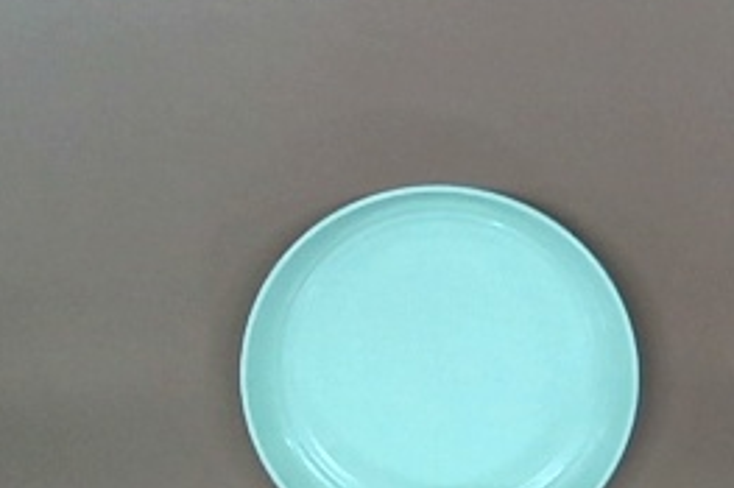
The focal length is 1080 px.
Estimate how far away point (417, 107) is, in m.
0.545
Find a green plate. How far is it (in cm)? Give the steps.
Location: (442, 375)
Edges: (241, 376), (640, 376)
Apparent size = 640 − 241 = 399 px
Actual size ≈ 20.0 cm
Depth = focal length × actual size ÷ apparent size = 1080 × 20.0 ÷ 399 = 54.1 cm
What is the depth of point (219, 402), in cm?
56.9
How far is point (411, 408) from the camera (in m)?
0.562
